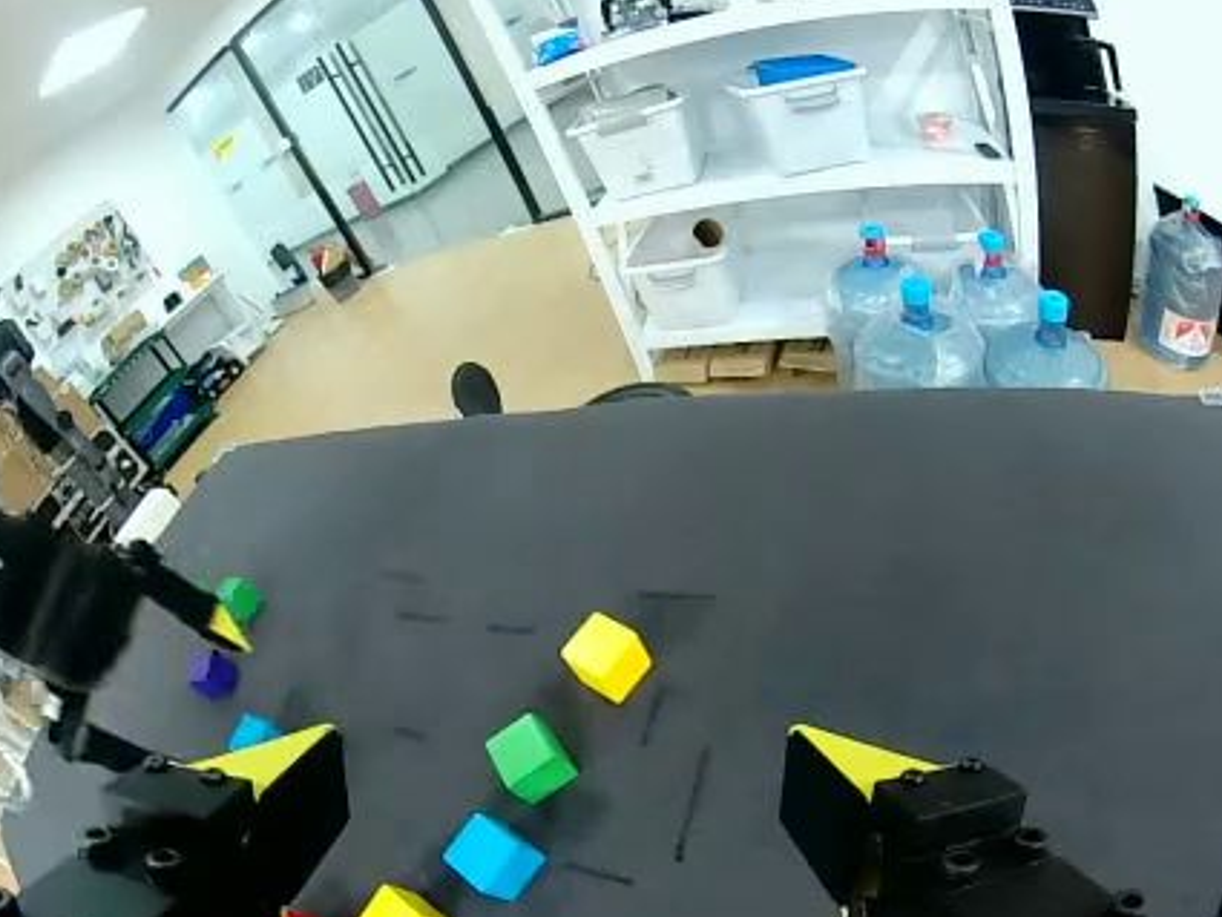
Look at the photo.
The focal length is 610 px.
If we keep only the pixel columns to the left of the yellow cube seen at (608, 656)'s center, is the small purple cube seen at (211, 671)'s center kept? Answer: yes
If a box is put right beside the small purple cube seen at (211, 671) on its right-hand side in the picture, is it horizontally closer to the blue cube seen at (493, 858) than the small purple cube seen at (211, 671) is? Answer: yes
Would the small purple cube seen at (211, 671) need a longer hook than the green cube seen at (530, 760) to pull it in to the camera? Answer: yes
